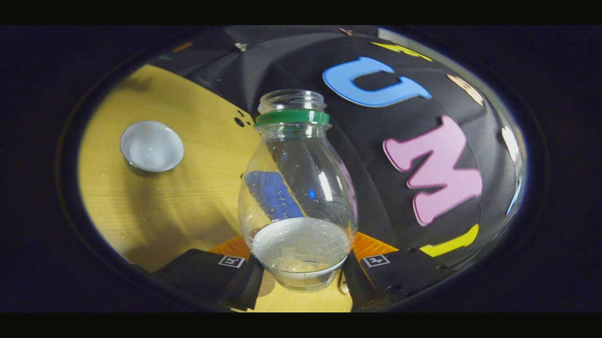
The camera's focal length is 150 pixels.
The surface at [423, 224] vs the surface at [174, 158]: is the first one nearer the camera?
no
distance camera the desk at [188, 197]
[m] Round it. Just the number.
0.14
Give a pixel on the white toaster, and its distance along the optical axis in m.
no white toaster visible
